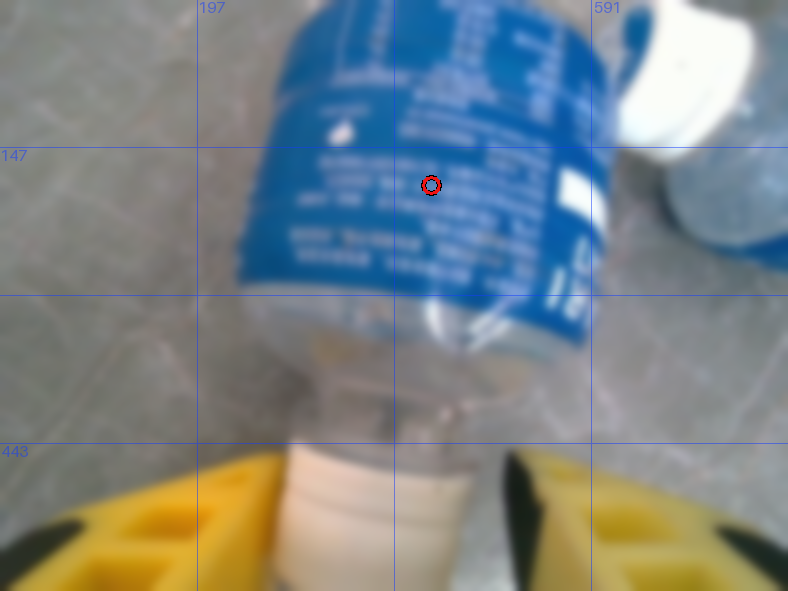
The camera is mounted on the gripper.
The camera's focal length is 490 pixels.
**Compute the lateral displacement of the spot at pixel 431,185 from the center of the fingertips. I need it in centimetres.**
0.4 cm right.

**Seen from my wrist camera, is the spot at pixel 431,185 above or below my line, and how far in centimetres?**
5.8 cm up.

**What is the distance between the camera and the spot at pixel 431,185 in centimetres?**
6.0 cm.

